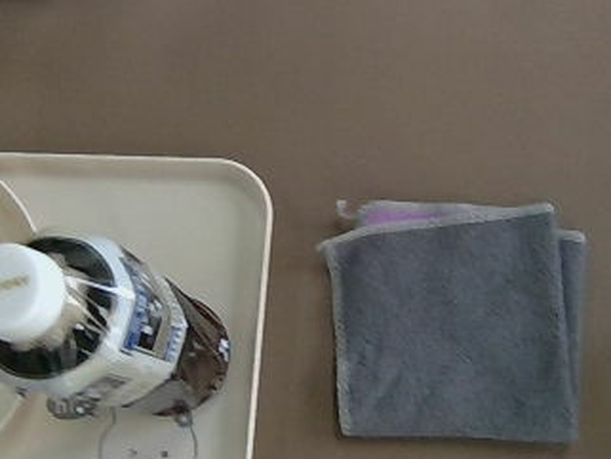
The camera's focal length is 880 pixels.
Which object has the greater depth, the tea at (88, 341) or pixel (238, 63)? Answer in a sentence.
Of the tea at (88, 341) and pixel (238, 63), the one sitting further away is pixel (238, 63).

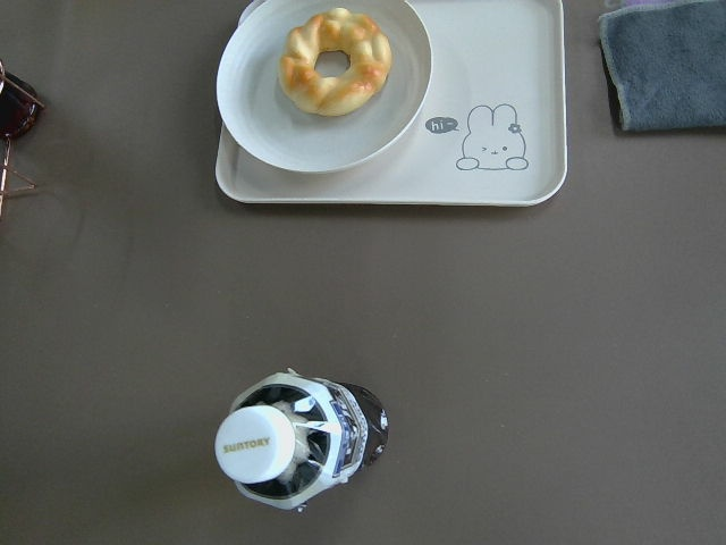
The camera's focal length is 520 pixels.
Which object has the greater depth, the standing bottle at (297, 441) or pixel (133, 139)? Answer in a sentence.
Of the standing bottle at (297, 441) and pixel (133, 139), the one sitting further away is pixel (133, 139).

